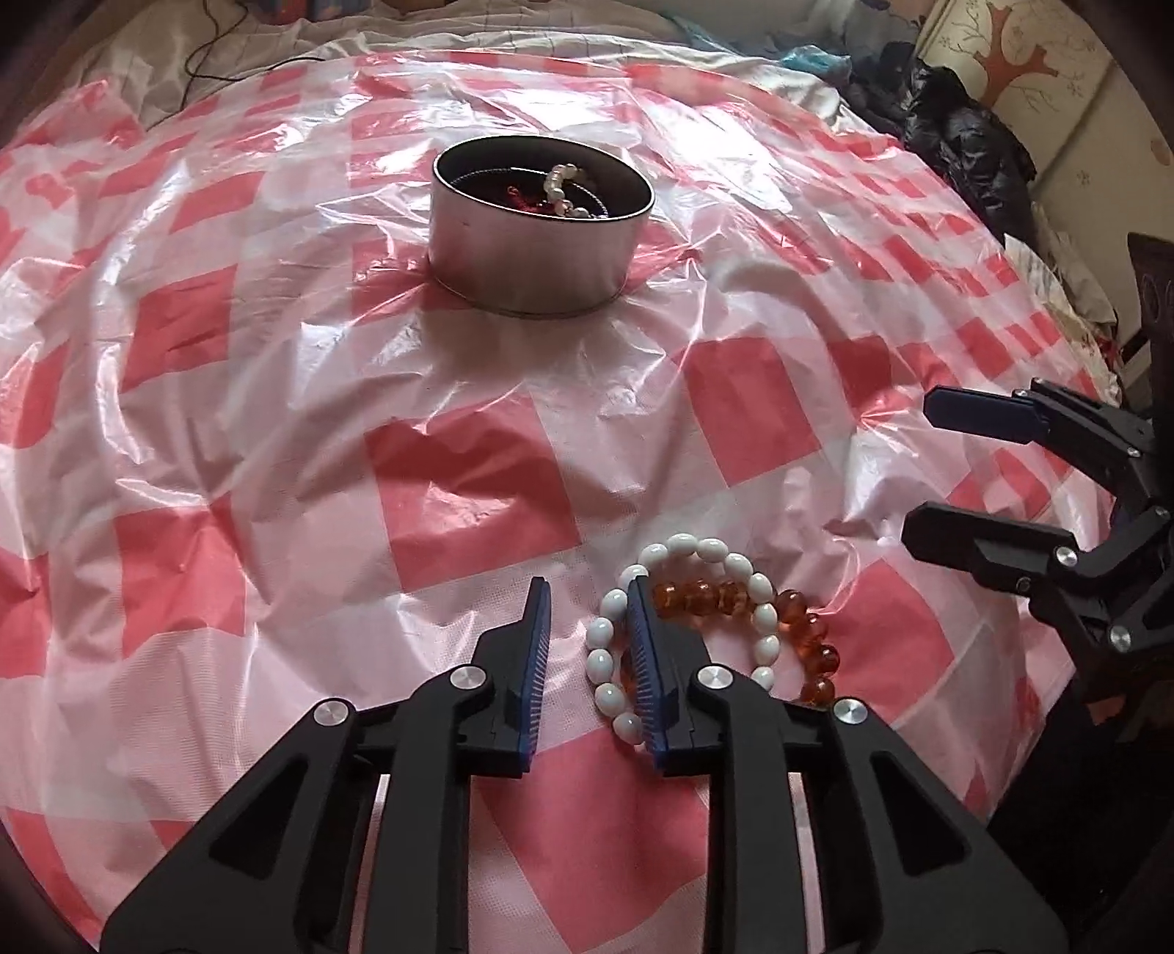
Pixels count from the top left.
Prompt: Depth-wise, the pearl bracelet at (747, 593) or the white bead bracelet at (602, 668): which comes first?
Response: white bead bracelet

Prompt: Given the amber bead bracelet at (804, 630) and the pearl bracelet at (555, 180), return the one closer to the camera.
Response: amber bead bracelet

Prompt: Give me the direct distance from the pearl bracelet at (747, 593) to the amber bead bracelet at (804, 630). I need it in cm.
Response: 2.5

